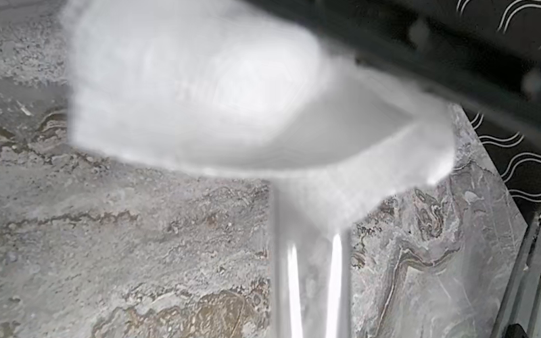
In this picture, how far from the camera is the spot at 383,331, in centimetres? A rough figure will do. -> 32 centimeters
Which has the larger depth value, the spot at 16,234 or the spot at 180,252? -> the spot at 180,252
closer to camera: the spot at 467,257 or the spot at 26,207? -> the spot at 26,207
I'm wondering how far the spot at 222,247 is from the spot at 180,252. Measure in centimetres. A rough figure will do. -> 3 centimeters
